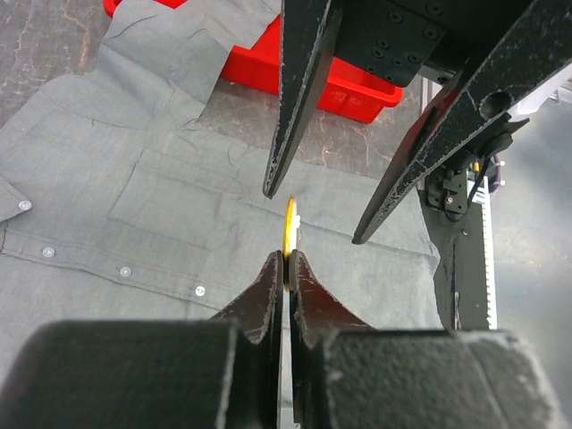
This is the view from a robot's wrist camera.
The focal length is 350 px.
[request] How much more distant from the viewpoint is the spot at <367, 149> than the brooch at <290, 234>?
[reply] 41.8 cm
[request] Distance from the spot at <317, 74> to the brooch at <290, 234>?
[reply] 6.4 cm
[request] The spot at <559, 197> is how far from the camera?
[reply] 61.9 cm
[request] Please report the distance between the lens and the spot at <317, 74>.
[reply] 13.5 cm
